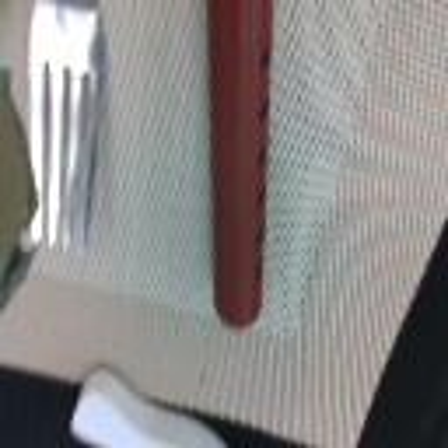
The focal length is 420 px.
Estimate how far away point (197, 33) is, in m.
0.144
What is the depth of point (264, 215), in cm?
16.2
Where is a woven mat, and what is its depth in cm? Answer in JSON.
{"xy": [351, 229], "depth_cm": 17.2}
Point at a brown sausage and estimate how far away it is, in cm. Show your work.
Location: (239, 159)
Endpoints: (211, 164), (264, 164)
Size in pixels = 264 - 211 = 53 px
Actual size ~ 1.9 cm
Distance from the camera = focal length * actual size / size in pixels = 420 * 1.9 / 53 = 15.1 cm
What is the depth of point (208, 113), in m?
0.153
